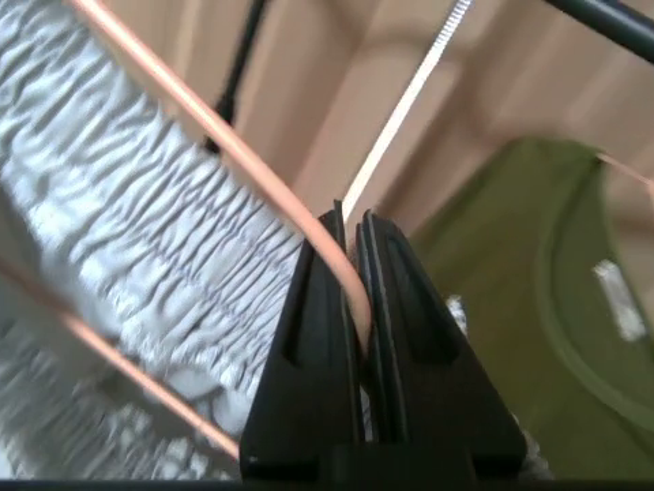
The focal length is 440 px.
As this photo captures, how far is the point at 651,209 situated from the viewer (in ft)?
1.636

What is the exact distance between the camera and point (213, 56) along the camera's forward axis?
2.258ft

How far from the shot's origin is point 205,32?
660 millimetres

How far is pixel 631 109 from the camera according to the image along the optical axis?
44.7cm

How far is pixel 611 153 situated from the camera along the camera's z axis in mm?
474

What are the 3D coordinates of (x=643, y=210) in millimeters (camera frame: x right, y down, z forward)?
(358, -39, 502)

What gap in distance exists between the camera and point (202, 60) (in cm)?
69.4

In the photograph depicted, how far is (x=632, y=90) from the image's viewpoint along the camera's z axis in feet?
1.444

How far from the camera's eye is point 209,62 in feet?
2.283

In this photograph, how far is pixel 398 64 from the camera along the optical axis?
0.559 m
